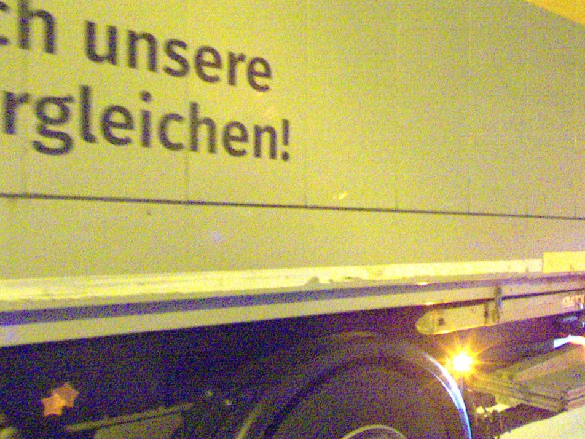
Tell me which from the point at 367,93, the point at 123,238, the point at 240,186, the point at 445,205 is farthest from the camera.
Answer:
the point at 445,205

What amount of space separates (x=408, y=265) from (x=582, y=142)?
1.22 m

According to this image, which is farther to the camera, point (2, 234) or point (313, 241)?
point (313, 241)

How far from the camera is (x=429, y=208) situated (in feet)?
7.41

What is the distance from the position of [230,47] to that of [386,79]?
67cm

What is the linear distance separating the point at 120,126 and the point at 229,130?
0.30 m

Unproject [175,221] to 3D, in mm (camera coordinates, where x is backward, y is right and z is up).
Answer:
(-1621, -296, -5)

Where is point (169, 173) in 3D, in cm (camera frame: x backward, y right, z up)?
(-165, -31, 12)

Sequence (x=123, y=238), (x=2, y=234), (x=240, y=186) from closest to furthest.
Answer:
(x=2, y=234) < (x=123, y=238) < (x=240, y=186)

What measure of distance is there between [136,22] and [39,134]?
0.36m

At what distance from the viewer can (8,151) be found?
4.76 ft

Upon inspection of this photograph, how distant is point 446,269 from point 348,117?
806mm

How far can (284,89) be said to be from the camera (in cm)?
184

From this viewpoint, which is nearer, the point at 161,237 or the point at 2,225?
the point at 2,225

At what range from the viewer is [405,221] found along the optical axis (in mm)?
2244

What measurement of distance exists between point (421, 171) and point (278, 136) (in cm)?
71

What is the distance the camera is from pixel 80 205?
1488 millimetres

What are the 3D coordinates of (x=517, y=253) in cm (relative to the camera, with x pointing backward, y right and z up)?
(-246, 94, -14)

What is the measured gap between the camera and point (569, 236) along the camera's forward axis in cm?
282

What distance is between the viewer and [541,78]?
2.71 metres

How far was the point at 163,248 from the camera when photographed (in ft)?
5.26

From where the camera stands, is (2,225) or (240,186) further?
(240,186)

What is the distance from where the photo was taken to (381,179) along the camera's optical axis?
2.14 m
